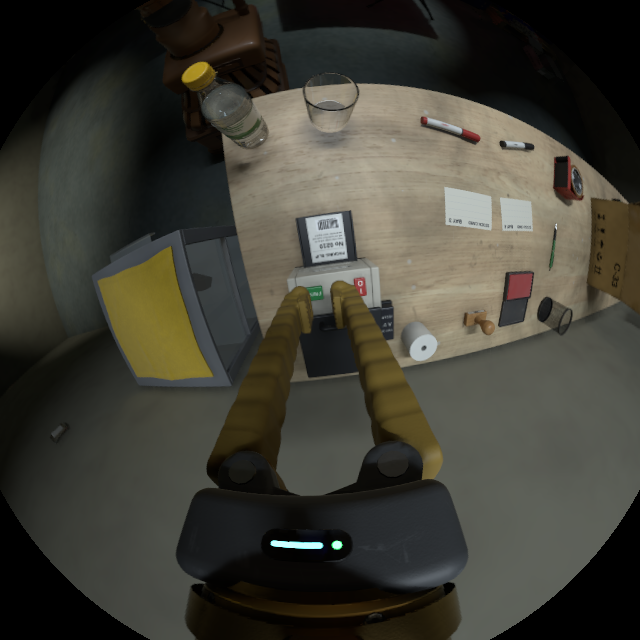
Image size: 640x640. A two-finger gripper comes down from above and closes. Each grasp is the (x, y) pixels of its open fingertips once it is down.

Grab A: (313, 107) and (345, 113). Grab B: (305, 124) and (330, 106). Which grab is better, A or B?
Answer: B

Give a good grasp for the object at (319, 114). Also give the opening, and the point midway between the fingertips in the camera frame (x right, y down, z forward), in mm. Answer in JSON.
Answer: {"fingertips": [[299, 111], [359, 116]], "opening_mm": 90, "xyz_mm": [14, -307, 220]}

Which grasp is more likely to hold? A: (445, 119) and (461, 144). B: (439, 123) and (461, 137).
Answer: A

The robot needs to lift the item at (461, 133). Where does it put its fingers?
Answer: [[450, 120], [450, 141]]

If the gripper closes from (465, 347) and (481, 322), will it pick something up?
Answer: No

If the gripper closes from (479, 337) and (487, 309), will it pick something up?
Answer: Yes

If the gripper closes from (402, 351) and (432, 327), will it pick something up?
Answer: Yes

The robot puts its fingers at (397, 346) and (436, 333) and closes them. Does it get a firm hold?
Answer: Yes

